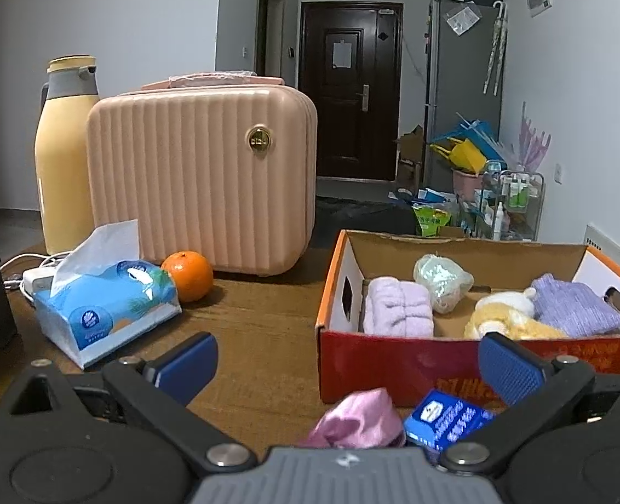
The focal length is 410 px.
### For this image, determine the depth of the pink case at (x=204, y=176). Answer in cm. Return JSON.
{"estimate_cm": 47.2}

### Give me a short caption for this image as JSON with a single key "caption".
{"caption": "A tabletop with a pink case, a yellow flask, a tissue pack and an open box of soft items"}

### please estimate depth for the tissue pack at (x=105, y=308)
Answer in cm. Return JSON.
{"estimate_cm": 34.4}

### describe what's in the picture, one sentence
A gripper's view of a brown table holding a ribbed pink case, a yellow flask, a blue tissue pack, an orange fruit and an open red and orange box with folded cloths and a plush-looking item inside, with a dark door in the background.

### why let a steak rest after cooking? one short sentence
Resting helps the meat hold on to its juices when you cut it.

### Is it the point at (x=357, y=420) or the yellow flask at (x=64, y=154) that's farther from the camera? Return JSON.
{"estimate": "yellow flask"}

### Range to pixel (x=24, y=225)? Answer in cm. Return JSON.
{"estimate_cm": 304.5}

